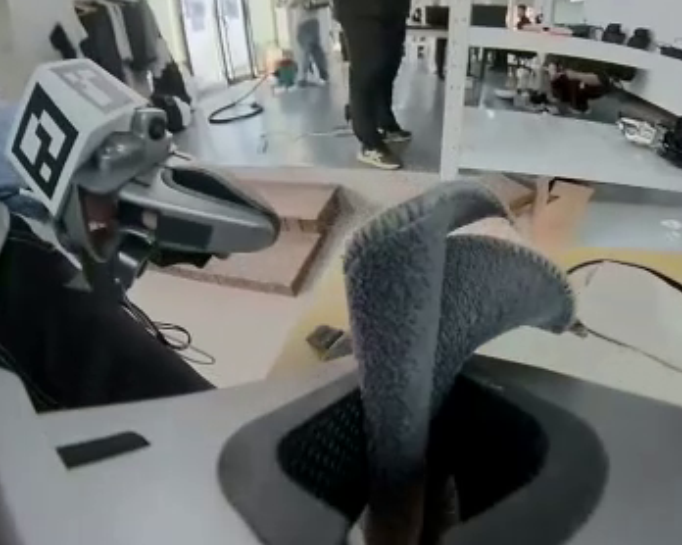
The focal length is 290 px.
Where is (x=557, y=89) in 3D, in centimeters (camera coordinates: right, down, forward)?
(213.0, -181.1, 206.7)

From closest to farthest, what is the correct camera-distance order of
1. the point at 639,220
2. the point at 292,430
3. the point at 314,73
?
the point at 292,430
the point at 639,220
the point at 314,73

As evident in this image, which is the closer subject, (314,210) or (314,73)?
(314,210)

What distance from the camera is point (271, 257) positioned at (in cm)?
151.2

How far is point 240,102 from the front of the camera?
10.801 ft

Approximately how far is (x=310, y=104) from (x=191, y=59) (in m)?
2.743

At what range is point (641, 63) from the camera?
39.1 centimetres

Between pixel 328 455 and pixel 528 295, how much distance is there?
0.245ft

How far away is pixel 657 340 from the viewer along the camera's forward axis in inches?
6.64

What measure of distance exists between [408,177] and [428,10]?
1.714m

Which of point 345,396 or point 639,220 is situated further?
point 639,220

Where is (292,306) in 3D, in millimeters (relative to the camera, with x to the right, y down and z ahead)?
(-214, 154, 1379)

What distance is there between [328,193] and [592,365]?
159.4cm

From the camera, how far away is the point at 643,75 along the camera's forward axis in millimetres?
2004

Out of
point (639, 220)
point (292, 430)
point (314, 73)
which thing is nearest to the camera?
point (292, 430)

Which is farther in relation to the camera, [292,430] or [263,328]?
[263,328]

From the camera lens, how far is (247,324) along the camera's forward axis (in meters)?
1.357

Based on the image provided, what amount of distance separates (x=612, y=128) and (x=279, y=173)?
6.177 feet

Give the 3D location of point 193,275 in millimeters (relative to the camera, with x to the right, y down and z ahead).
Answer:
(-778, 34, 1579)

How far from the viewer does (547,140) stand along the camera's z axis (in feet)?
2.707

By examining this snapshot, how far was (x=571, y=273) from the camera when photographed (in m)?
0.286

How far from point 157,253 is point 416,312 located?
0.793 ft

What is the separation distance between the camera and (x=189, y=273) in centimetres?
158.2
